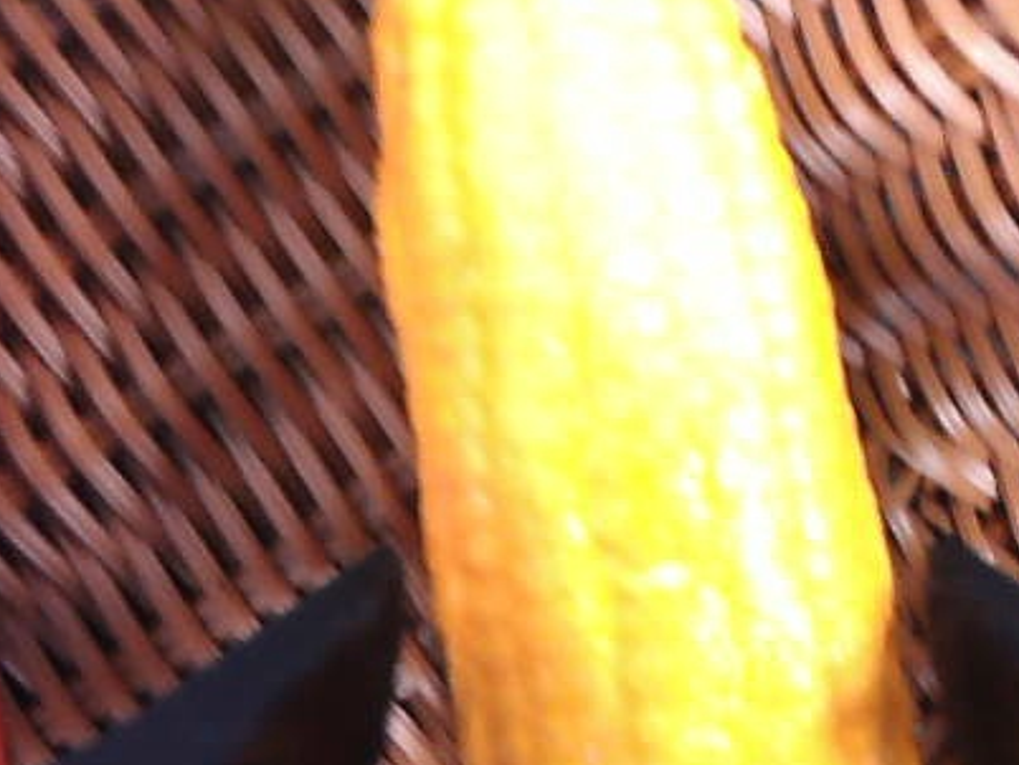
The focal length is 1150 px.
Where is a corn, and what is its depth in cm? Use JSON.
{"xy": [657, 548], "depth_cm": 10.3}
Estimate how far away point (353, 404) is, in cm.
14.0
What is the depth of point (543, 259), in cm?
10.6
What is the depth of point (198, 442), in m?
0.137
